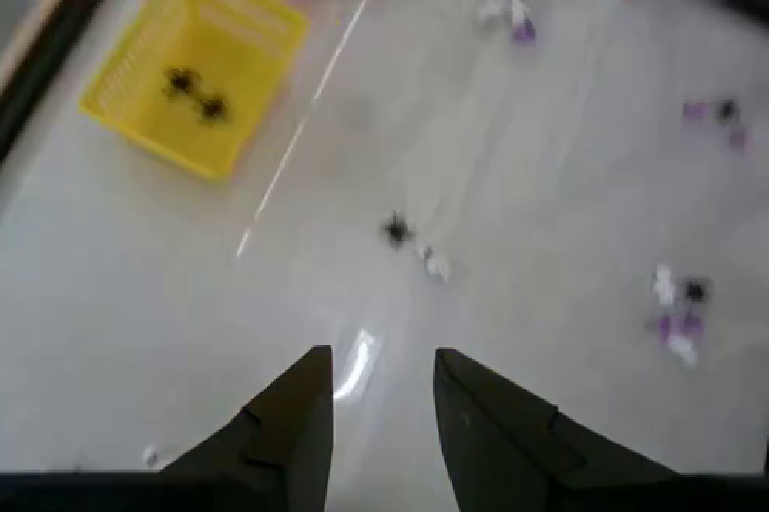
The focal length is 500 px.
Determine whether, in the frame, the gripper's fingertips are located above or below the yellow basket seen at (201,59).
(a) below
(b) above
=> a
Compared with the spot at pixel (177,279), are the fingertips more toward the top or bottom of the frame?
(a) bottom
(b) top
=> a
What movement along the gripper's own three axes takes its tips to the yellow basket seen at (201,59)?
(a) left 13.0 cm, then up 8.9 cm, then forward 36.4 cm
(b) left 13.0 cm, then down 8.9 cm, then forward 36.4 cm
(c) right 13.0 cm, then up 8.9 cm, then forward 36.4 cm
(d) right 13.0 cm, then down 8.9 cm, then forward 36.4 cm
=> a
